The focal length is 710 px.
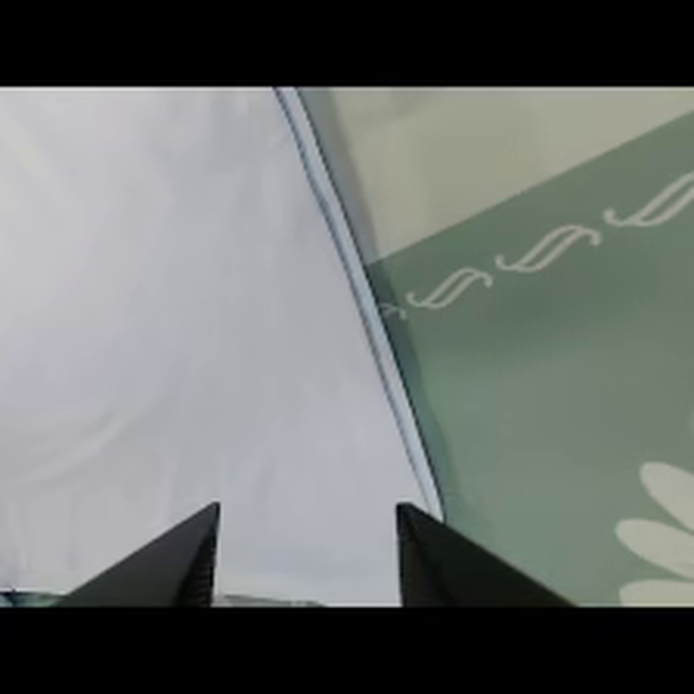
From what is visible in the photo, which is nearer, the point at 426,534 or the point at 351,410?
the point at 426,534

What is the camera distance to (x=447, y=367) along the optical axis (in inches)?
9.84

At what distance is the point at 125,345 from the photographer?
0.367m

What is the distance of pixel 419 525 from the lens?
176mm

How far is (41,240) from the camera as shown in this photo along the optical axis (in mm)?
394

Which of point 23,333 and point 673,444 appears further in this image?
point 23,333

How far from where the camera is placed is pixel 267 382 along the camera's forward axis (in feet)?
1.010

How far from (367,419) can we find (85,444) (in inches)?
8.14

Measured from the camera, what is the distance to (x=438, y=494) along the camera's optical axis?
266 millimetres

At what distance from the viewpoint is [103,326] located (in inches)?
14.77

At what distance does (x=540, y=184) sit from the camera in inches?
8.40

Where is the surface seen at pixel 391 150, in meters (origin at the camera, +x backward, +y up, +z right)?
(-0.243, 0.081, 0.031)

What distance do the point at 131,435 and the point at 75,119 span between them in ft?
0.533

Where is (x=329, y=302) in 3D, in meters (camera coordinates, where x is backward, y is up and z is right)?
(-0.275, 0.032, 0.011)

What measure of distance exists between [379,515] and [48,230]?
0.790 ft

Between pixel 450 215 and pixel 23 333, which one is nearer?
pixel 450 215

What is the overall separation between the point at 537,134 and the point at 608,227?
35mm

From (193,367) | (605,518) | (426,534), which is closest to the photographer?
(426,534)

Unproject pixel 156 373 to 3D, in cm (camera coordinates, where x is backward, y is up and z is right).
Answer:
(-35.6, 0.6, -7.3)

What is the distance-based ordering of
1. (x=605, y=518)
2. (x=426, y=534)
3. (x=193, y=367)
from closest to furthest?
(x=426, y=534) → (x=605, y=518) → (x=193, y=367)

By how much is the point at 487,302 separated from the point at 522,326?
0.045 feet

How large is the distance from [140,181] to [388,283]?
142mm

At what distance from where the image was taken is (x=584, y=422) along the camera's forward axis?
223mm
